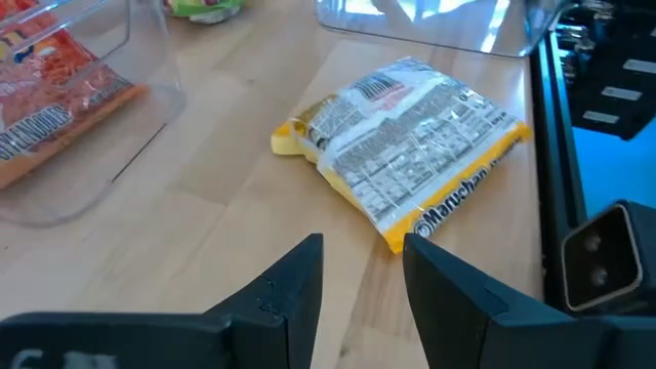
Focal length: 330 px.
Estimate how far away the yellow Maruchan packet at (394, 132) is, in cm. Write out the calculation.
True size ~ 10.7 cm
Opposite edges: (349, 87), (461, 200)
Size in pixels = sqrt((461 - 349)**2 + (200 - 87)**2) = 159 px
Distance from the camera = focal length * true size / size in pixels = 330 * 10.7 / 159 = 22.2 cm
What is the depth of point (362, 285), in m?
0.194
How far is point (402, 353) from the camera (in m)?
0.173
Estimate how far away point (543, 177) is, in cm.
23.4
